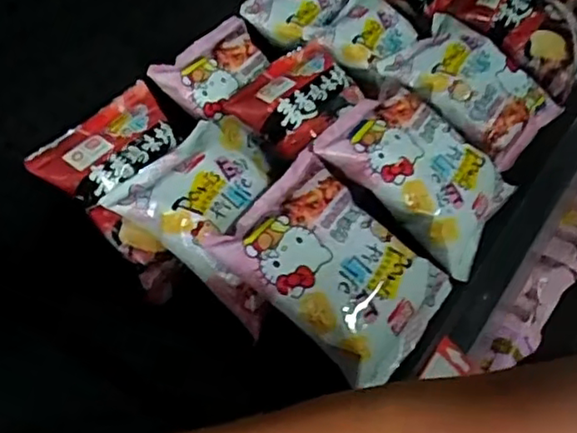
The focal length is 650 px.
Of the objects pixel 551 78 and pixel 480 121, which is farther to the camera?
pixel 551 78

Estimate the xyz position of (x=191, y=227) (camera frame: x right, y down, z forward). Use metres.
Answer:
(-0.078, 0.009, 0.529)

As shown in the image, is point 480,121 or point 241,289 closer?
point 241,289

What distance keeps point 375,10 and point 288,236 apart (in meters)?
0.371

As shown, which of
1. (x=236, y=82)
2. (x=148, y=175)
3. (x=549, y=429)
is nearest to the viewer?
(x=549, y=429)

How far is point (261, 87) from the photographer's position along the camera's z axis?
0.633 m

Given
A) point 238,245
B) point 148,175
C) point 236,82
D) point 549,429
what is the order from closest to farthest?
point 549,429
point 238,245
point 148,175
point 236,82

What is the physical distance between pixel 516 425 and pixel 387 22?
0.552m

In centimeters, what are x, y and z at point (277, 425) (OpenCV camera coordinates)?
(-0.6, 11.0, 34.3)

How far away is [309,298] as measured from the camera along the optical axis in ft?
1.583

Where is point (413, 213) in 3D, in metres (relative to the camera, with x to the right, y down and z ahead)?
(0.110, -0.003, 0.573)

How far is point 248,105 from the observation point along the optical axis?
0.622m

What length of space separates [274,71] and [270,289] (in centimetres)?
25.8

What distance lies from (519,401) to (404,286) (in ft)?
0.673

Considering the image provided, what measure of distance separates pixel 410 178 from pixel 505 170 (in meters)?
0.149

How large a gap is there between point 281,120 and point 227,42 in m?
0.125

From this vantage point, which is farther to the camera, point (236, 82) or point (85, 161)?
point (236, 82)

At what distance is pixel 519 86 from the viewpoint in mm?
699

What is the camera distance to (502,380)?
33.2 centimetres

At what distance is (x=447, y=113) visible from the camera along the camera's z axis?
0.654 meters

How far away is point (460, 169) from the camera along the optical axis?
1.932ft

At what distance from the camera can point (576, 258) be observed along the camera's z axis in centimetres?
97.4

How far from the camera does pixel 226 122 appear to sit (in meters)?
0.628
